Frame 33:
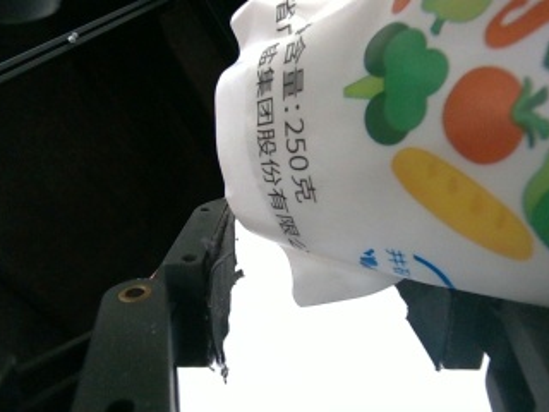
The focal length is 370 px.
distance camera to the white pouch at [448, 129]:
5 cm
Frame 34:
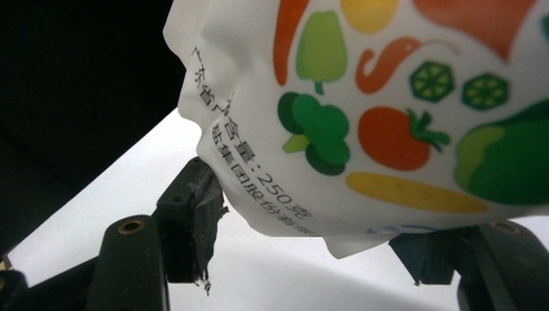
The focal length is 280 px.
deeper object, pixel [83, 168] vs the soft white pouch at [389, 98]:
Pixel [83, 168]
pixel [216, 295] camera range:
17 cm
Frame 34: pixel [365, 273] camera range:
15 cm
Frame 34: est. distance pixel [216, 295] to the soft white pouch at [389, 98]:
17 cm
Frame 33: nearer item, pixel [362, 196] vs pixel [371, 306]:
Pixel [362, 196]
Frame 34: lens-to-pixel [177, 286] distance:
19 cm
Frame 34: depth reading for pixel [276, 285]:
16 cm
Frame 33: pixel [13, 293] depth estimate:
88 cm
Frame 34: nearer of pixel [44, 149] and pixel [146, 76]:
Pixel [44, 149]
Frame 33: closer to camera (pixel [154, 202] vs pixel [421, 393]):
Pixel [421, 393]
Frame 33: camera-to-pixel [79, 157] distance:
97 cm
